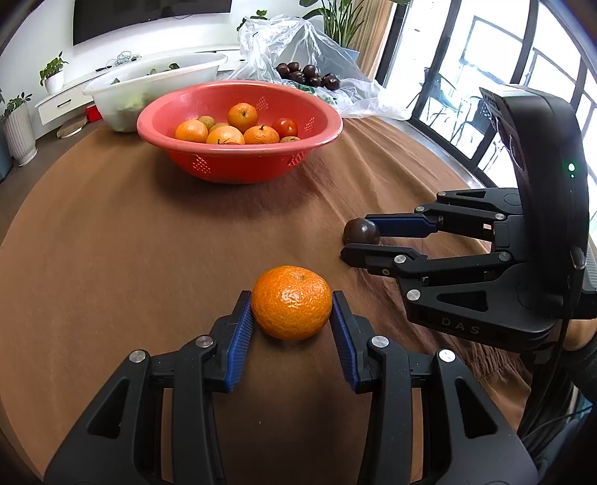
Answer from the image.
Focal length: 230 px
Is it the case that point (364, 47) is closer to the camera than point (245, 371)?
no

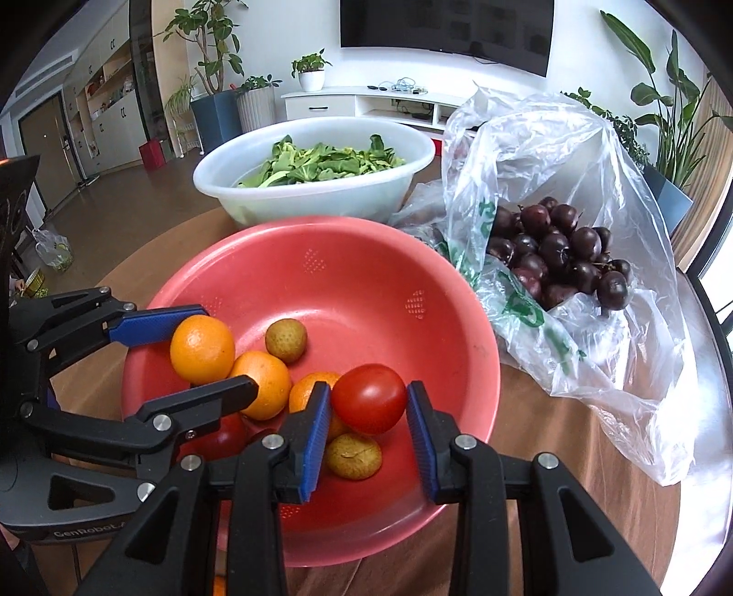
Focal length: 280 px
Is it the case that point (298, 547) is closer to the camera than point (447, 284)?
yes

